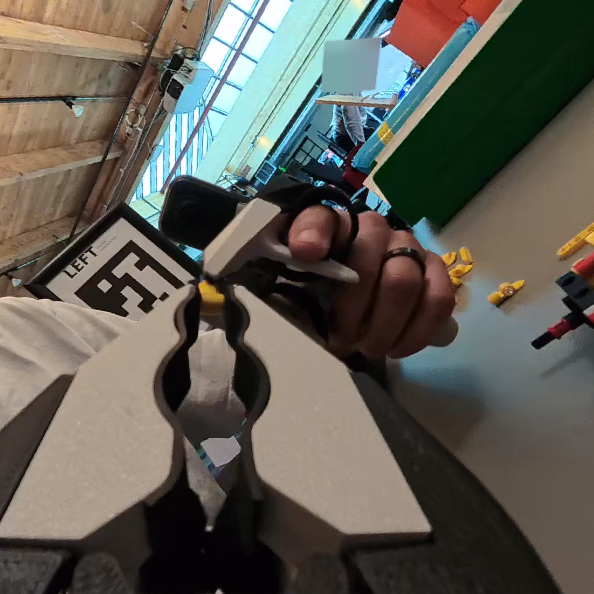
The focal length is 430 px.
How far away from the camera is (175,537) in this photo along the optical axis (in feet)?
0.910

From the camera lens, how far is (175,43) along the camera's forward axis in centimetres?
494.4

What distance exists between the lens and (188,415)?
0.463 meters

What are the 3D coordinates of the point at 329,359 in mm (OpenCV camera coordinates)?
(6, 15, 102)

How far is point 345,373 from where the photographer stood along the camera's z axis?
0.098 m

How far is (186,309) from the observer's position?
0.116 meters

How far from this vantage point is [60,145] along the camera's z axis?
4.581 m

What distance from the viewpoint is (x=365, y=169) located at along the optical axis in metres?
1.190

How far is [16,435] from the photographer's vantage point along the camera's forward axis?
7.0 centimetres

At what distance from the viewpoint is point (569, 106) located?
0.496 m
